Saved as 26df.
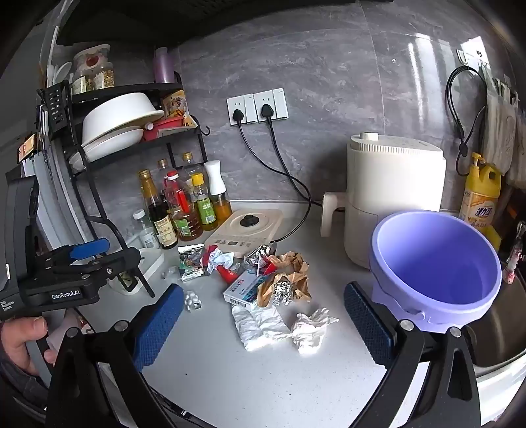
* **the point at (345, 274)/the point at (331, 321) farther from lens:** the point at (345, 274)
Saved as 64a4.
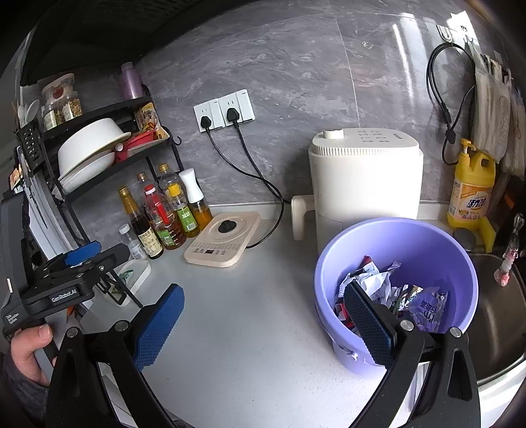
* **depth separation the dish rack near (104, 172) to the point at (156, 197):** 18.7 centimeters
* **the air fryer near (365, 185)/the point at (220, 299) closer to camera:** the air fryer near (365, 185)
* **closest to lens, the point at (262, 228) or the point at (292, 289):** the point at (292, 289)
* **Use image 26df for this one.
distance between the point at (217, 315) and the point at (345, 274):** 27.2 centimeters
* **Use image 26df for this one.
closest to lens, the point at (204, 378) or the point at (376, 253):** the point at (376, 253)
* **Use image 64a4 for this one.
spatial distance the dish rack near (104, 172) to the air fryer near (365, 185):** 53.5 centimeters
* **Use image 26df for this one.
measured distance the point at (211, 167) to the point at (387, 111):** 51.9 centimeters
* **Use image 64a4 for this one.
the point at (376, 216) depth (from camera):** 27.9 centimeters
